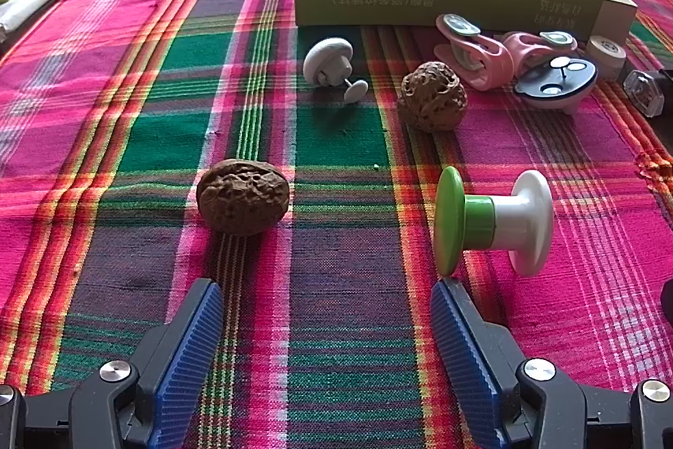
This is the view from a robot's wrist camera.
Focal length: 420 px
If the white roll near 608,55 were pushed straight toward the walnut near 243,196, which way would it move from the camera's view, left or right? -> Left
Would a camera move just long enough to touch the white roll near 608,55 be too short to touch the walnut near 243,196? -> No
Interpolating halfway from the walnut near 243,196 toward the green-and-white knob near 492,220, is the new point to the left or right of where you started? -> Right
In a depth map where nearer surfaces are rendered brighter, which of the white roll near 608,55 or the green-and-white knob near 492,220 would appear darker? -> The white roll
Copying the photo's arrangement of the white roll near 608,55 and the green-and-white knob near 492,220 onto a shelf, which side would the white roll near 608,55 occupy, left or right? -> Right
